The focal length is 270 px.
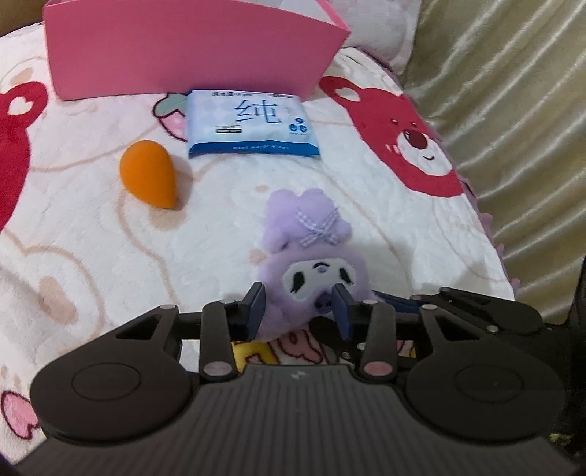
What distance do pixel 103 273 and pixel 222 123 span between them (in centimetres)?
14.7

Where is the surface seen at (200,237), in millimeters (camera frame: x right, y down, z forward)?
(-65, 8, 179)

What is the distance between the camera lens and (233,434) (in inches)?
1.58

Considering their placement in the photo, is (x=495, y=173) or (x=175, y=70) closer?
(x=175, y=70)

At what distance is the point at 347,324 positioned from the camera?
0.107 m

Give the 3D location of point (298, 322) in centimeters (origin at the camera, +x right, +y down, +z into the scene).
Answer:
(0.2, 5.8, 15.7)

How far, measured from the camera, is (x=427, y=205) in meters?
0.292

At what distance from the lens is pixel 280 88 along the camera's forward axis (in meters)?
0.265

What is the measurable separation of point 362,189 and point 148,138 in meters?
0.201

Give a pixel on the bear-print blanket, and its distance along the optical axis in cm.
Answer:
(91, 234), 14.7 cm

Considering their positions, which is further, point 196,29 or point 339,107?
point 339,107

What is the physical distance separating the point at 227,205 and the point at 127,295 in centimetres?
9.6

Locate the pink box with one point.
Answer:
(183, 48)

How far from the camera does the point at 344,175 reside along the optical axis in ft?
0.848

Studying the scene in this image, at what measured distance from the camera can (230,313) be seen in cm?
10.3

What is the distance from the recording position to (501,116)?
1.546ft

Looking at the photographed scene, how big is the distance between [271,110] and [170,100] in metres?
0.099

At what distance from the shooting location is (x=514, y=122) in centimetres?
44.9
